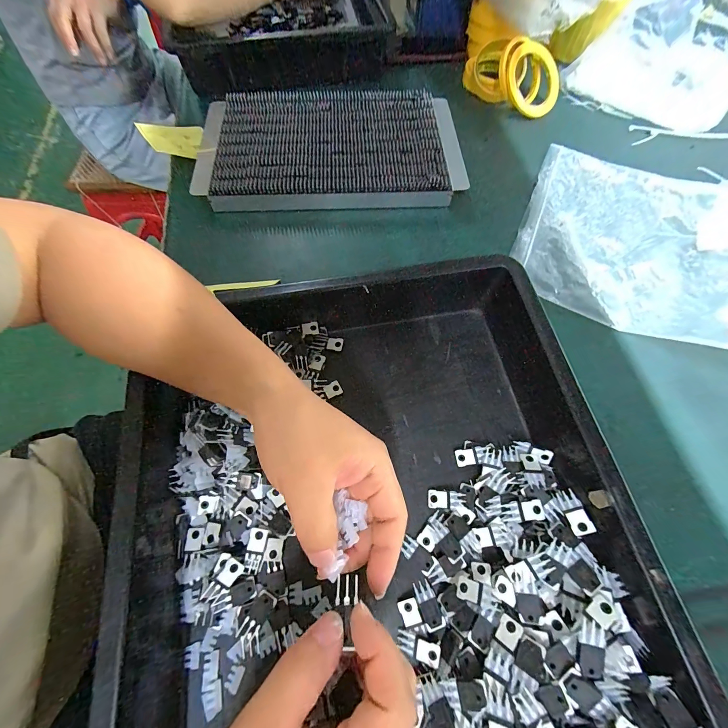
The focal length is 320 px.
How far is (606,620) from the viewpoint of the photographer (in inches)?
8.45

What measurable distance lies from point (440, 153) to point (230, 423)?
1.533 feet

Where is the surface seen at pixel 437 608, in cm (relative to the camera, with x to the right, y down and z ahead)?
(6.0, 19.9, 25.9)

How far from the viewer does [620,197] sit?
477mm

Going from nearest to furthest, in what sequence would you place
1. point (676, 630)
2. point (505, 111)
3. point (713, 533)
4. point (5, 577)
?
point (676, 630) < point (5, 577) < point (713, 533) < point (505, 111)

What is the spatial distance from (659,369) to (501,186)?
334mm

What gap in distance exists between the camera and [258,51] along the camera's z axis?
1.726 feet

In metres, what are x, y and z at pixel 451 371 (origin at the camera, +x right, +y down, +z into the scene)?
(0.096, 0.009, 0.349)

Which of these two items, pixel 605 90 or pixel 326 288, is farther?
pixel 605 90

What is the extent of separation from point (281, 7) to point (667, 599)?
3.164 ft

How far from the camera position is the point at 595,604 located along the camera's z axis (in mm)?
223

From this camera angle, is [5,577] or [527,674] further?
[5,577]

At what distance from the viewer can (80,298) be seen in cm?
22.7

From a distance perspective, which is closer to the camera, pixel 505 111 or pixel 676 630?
pixel 676 630

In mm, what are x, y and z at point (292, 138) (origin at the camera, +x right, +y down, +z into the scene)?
(-106, -333, 469)

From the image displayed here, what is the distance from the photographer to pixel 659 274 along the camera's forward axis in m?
0.408

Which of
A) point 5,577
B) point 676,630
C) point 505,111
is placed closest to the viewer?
point 676,630

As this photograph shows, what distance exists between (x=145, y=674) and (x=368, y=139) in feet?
2.099

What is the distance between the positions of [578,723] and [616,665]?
4.2 cm

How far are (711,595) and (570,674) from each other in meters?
0.181

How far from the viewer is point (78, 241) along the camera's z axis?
0.754ft

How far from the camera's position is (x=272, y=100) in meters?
0.511

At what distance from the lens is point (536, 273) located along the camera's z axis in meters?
0.401
